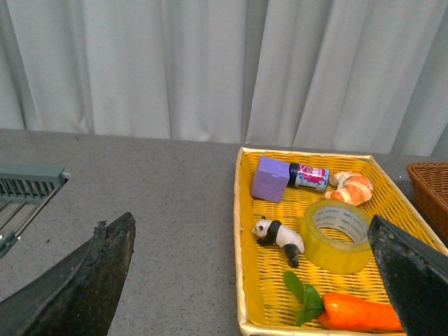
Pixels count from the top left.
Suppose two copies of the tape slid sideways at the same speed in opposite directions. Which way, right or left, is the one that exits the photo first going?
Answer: right
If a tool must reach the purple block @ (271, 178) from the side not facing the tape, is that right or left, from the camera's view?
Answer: left
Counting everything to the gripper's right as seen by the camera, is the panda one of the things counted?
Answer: yes
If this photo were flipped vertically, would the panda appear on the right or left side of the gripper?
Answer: right
